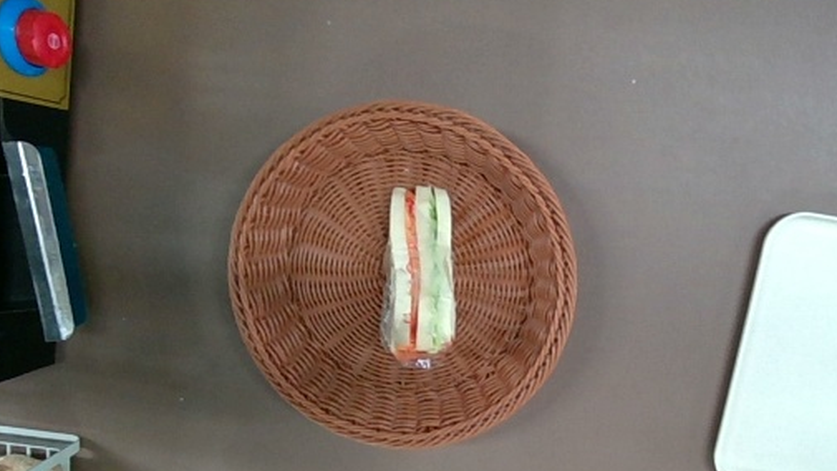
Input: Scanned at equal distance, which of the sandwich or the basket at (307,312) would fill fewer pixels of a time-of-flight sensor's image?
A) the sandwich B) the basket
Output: A)
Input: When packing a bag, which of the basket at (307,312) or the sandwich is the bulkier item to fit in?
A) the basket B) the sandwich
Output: A)
